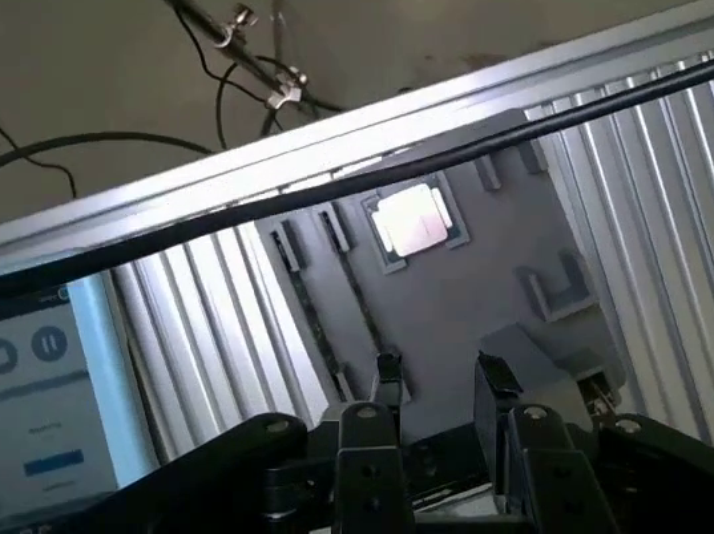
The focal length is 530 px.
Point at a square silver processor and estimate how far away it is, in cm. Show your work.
Position in the image: (412, 221)
Edge pixels: (378, 233), (445, 207)
Span in the image = √((445 - 378)² + (233 - 207)²) = 72 px
Actual span ≈ 4.9 cm
Distance from the camera = focal length × actual span / span in the image = 530 × 4.9 / 72 = 36.1 cm
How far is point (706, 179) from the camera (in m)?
0.382
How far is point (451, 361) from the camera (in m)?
0.373
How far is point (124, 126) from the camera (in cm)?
123.0
